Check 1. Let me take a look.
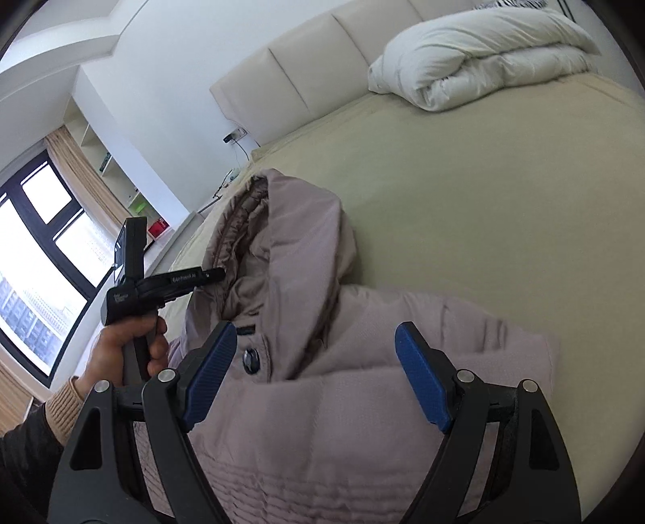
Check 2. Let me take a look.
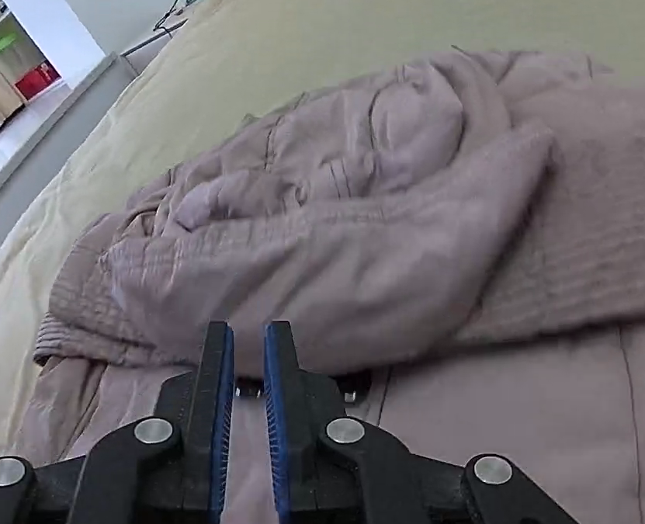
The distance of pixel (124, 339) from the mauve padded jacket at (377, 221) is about 23 cm.
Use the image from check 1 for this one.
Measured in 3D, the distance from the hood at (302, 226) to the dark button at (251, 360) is 15 cm.
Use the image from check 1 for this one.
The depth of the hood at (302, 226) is 28 cm.
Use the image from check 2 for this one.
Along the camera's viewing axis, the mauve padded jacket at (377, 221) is 25 cm out.
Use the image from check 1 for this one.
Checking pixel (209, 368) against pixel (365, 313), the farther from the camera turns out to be pixel (365, 313).
